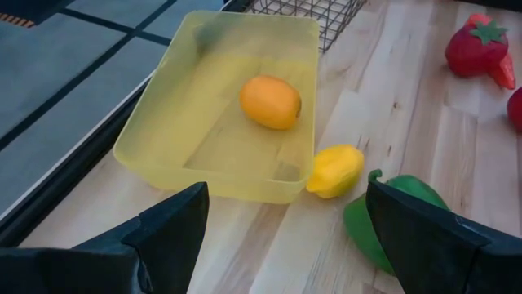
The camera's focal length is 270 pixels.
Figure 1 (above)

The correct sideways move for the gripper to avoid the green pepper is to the left.
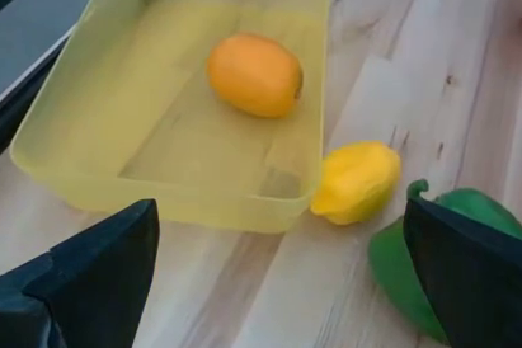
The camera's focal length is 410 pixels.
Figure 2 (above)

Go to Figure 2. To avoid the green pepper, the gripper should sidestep left.
